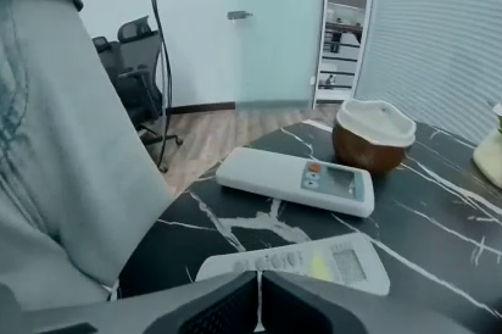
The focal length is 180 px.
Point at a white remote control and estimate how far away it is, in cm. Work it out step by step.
Location: (301, 181)
Opposite edges: (221, 163), (373, 195)
Apparent size = √((373 - 221)² + (195 - 163)²) = 155 px
Physical size ≈ 16.2 cm
Depth = focal length × physical size / apparent size = 180 × 16.2 / 155 = 18.8 cm
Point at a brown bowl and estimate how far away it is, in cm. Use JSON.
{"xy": [353, 150], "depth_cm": 19.0}
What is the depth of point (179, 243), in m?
0.155
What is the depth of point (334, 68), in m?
1.963
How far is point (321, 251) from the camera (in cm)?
14.3
